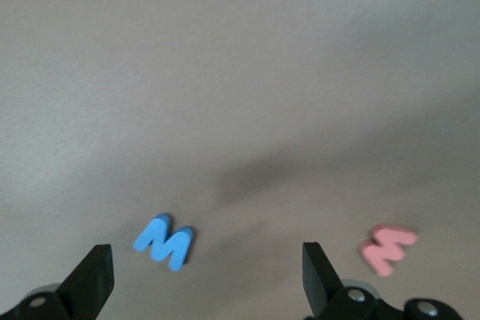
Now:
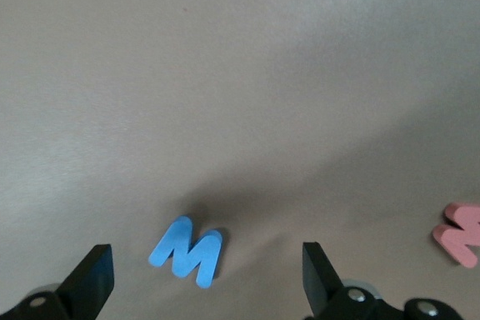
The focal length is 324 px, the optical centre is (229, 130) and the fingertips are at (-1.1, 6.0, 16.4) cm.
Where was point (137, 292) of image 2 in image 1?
[122, 269]
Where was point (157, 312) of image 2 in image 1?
[137, 286]
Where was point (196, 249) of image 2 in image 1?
[170, 241]
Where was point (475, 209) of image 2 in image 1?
[395, 231]
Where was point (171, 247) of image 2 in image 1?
[151, 238]
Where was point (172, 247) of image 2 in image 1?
[151, 238]
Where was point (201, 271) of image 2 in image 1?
[173, 258]
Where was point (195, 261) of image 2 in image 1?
[169, 250]
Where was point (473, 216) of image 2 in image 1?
[393, 236]
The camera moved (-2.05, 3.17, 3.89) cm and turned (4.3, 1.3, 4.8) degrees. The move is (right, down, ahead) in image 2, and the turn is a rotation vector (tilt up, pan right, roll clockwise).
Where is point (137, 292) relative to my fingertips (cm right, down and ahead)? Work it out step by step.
Same point in image 1: (122, 269)
Lens distortion: small, but there's too little parallax to triangulate reliably
Depth by eye ~ 19.4 cm
Right of the camera = (x - centre x) * depth / focal length = (137 - 229) * 19.4 / 324 = -5.5 cm
Down from the camera = (y - centre y) * depth / focal length = (292 - 130) * 19.4 / 324 = 9.7 cm
From the fingertips = (right, down, depth) - fingertips = (-5.5, 9.7, 19.4) - (-1.1, 6.0, 16.4) = (-4.4, 3.7, 3.0) cm
Would closing now pinch that exact spot? no
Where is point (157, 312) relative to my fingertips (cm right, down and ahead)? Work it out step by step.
Same point in image 1: (137, 286)
Lens distortion: small
Corrected for the turn = (137, 286) rotated by (-4.3, -1.3, -4.8) degrees = (140, 326)
Disparity in x = 140 - 157 = -17 px
Pixels from centre = 140 - 229 = -89 px
Depth = (focal length * move right - pixels from centre * move ahead) / disparity = (324 * (-2.05) - (-89) * 3.89) / (-17) = (-664.2 - (-346.21)) / (-17) = -317.99 / (-17) = 18.7 cm
Right of the camera ~ -4.2 cm
Down from the camera ~ 10.7 cm
From the fingertips = (right, down, depth) - fingertips = (-4.2, 10.7, 18.7) - (-1.1, 6.0, 16.4) = (-3.1, 4.7, 2.3) cm
Would closing now pinch that exact spot? no
